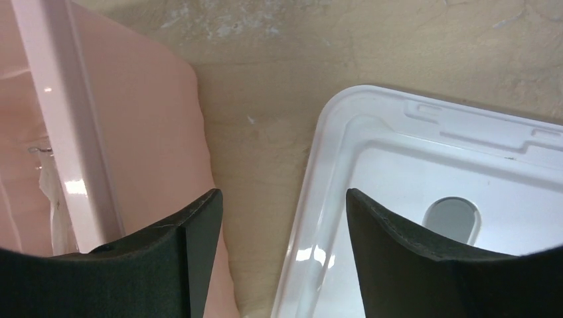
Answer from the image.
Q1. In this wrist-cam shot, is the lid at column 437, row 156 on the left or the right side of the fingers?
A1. The lid at column 437, row 156? right.

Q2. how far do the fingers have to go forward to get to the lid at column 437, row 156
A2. Close to 52mm.

